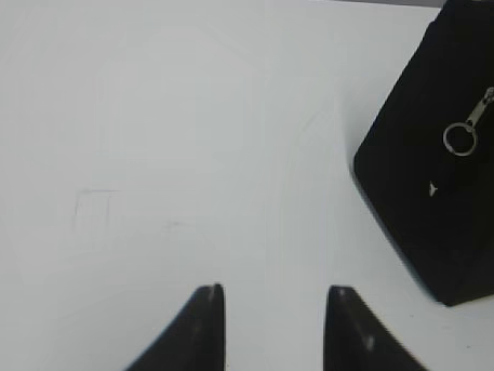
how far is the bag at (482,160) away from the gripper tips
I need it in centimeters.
23.9
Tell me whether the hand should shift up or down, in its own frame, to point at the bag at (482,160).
down
